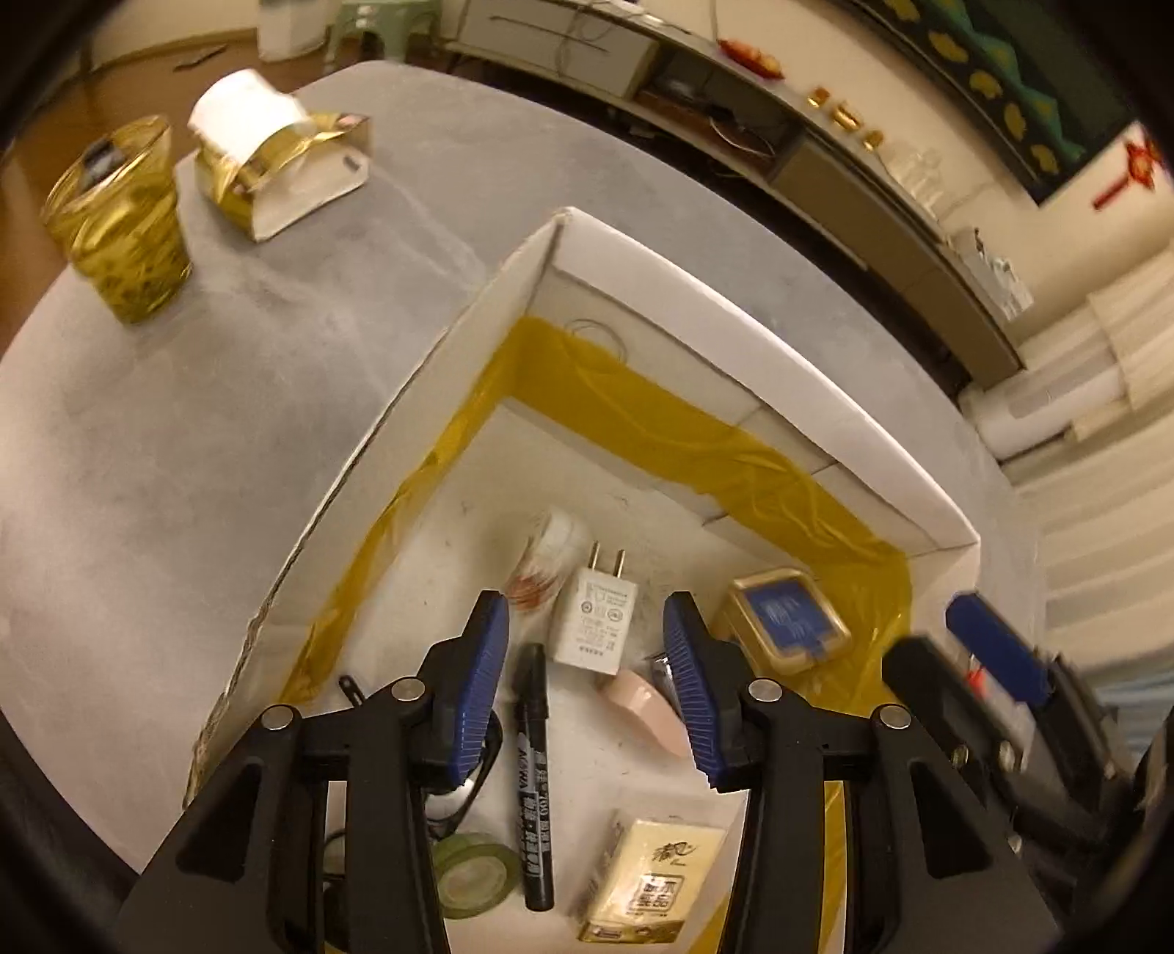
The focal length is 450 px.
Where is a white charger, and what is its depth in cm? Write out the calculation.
Position in the image: (599, 616)
Edge pixels: (579, 668), (604, 571)
Size in pixels = √((604 - 579)² + (668 - 571)²) = 100 px
Actual size ≈ 4.2 cm
Depth = focal length · actual size / size in pixels = 450 · 4.2 / 100 = 18.9 cm
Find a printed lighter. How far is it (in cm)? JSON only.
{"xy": [547, 561], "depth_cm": 19.6}
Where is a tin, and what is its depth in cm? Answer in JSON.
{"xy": [789, 621], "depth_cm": 18.8}
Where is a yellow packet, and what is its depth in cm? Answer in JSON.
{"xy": [652, 873], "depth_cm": 14.6}
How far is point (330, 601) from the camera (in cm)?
9.9
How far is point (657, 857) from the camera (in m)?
0.150
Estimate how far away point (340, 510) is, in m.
0.078
